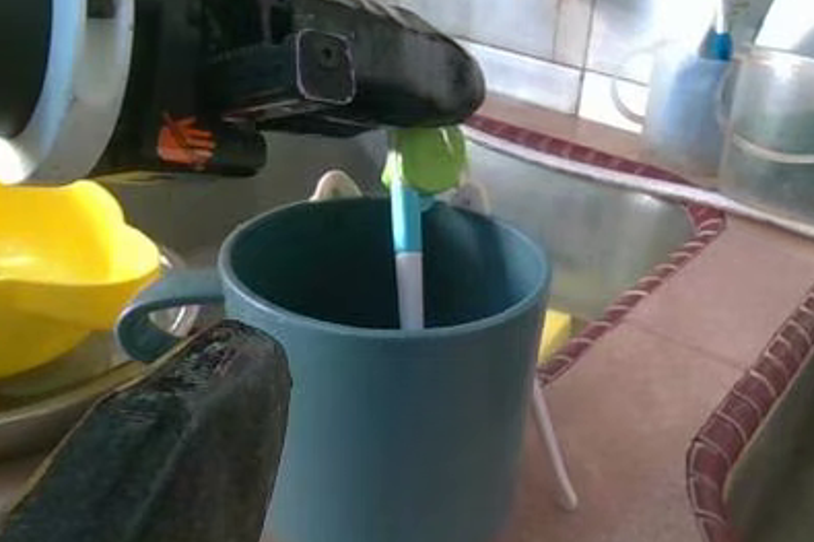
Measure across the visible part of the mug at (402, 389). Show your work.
Actual size: about 11.0 cm
Endpoints: (266, 213), (506, 522)
Size in the image = sqrt((506 - 266)^2 + (522 - 213)^2) = 391 px
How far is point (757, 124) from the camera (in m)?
0.474
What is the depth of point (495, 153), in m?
0.623
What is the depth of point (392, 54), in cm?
19.5
